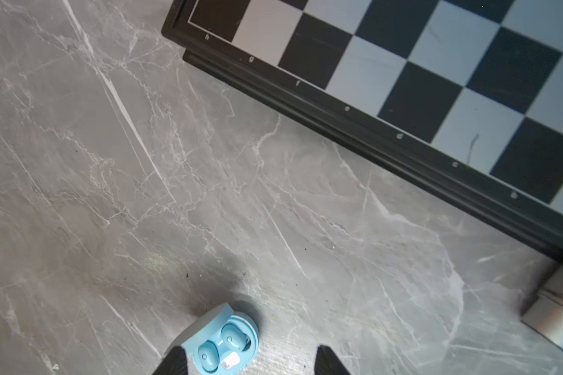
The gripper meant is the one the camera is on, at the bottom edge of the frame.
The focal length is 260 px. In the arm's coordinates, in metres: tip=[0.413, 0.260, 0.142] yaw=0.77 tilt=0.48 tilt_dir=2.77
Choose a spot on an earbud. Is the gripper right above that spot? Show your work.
Earbud: at (236, 339)
Spot straight below the gripper: (279, 269)
Gap right in the image ≈ -0.032 m
Gap up in the image ≈ -0.047 m
Image right, in the arm's axes = (cos(yaw), sin(yaw)) = (cos(0.77), sin(0.77)) = (0.718, 0.696)
Image up, in the arm's axes = (-sin(yaw), cos(yaw)) = (-0.696, 0.718)
Move = gap right × image right + gap up × image up = -0.032 × (0.718, 0.696) + (-0.047) × (-0.696, 0.718) = (0.010, -0.056) m
Target = tip + move = (0.413, 0.260) + (0.010, -0.056) = (0.423, 0.204) m
Distance to move = √(0.010² + (-0.056)²) = 0.057 m
Lined up (within 0.02 m)? 0.057 ≥ 0.02, so no
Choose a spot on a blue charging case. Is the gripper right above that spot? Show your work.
Blue charging case: at (213, 333)
Spot straight below the gripper: (279, 269)
Gap right in the image ≈ -0.041 m
Gap up in the image ≈ -0.031 m
Image right, in the arm's axes = (cos(yaw), sin(yaw)) = (cos(0.77), sin(0.77)) = (0.718, 0.696)
Image up, in the arm's axes = (-sin(yaw), cos(yaw)) = (-0.696, 0.718)
Move = gap right × image right + gap up × image up = -0.041 × (0.718, 0.696) + (-0.031) × (-0.696, 0.718) = (-0.008, -0.051) m
Target = tip + move = (0.413, 0.260) + (-0.008, -0.051) = (0.405, 0.209) m
Distance to move = √((-0.008)² + (-0.051)²) = 0.052 m
Lined up (within 0.02 m)? 0.052 ≥ 0.02, so no
